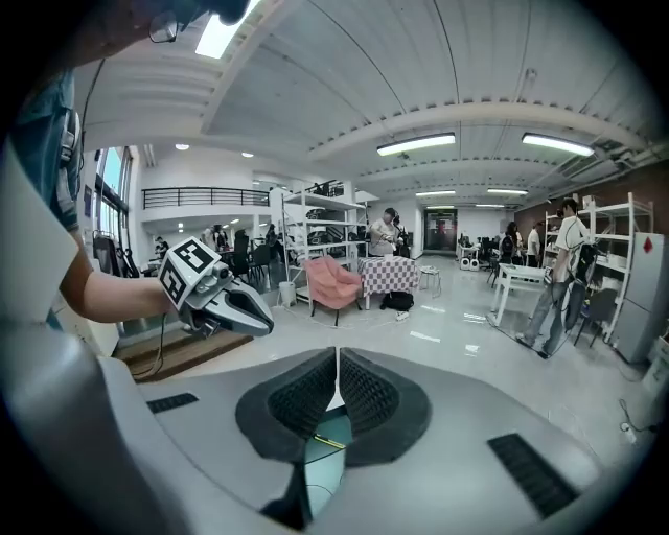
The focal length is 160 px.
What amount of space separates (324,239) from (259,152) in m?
3.385

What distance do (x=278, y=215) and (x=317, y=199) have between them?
9512 millimetres

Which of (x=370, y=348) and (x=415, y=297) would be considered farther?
(x=415, y=297)

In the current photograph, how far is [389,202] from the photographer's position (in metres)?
9.191

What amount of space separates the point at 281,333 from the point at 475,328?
4198 mm

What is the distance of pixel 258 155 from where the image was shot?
3966 mm

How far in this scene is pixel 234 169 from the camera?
9556 mm

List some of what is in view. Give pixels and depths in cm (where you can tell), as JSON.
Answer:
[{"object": "pink cloth", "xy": [332, 283]}, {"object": "utility knife", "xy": [329, 442]}, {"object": "box", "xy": [326, 473]}, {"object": "checked table", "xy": [389, 275], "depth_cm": 382.5}]

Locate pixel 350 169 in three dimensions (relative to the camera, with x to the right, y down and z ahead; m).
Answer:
(0.685, -4.139, 6.030)

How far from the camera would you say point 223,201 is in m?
9.975

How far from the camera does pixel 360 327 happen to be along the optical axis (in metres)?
3.279

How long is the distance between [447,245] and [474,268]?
7.855 feet

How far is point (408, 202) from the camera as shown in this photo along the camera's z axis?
8683 millimetres

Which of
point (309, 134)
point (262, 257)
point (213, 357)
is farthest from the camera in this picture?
point (262, 257)

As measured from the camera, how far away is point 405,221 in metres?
8.958

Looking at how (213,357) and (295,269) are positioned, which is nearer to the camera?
(213,357)

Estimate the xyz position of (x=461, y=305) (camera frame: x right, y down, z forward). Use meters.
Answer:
(3.577, 1.075, 3.679)

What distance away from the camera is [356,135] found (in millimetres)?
3454
